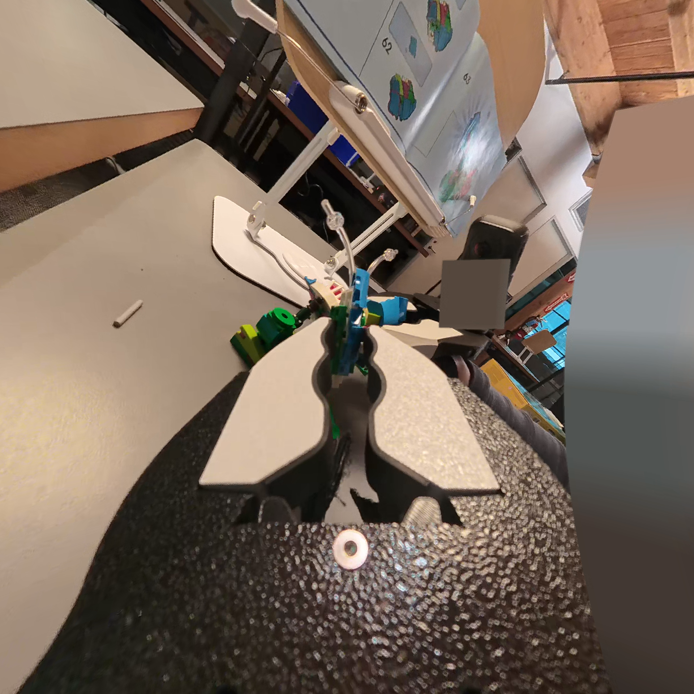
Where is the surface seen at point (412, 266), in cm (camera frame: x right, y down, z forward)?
(99.3, -121.9, 443.3)

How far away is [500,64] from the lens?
31.3 cm

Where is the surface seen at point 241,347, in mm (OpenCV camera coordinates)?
(-70, 0, 194)

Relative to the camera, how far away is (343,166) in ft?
4.686

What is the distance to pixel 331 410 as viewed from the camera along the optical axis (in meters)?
0.228

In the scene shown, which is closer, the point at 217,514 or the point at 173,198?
the point at 217,514

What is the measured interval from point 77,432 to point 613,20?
493.6 cm

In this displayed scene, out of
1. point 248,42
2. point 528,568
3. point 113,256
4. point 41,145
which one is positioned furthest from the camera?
point 248,42

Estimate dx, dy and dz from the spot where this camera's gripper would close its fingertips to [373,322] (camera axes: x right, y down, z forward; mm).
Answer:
(17, -7, 48)

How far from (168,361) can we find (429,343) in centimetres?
15.4

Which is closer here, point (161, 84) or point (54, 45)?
point (54, 45)

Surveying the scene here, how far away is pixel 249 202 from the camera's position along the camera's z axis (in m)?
0.430

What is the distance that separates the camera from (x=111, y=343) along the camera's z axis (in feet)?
0.456

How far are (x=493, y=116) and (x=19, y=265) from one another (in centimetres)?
45.8

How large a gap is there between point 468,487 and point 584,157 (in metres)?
5.477

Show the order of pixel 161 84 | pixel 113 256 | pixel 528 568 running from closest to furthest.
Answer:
pixel 528 568 < pixel 113 256 < pixel 161 84

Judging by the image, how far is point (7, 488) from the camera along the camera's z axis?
8.7 cm

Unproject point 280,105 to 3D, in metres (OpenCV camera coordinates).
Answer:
(-0.286, -1.035, 1.247)

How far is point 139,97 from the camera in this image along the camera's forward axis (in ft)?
0.831

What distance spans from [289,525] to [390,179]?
333 millimetres

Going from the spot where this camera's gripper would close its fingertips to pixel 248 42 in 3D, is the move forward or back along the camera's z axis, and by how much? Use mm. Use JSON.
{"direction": "forward", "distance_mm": 279}

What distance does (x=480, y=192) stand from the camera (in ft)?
1.411

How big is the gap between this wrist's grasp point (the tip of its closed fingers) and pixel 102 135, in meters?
0.208

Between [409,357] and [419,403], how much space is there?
0.075ft

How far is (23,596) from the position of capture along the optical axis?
3.02 inches

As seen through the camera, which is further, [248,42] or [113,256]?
[248,42]

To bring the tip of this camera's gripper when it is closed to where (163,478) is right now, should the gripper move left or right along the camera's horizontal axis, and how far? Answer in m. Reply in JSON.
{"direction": "left", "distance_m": 0.041}
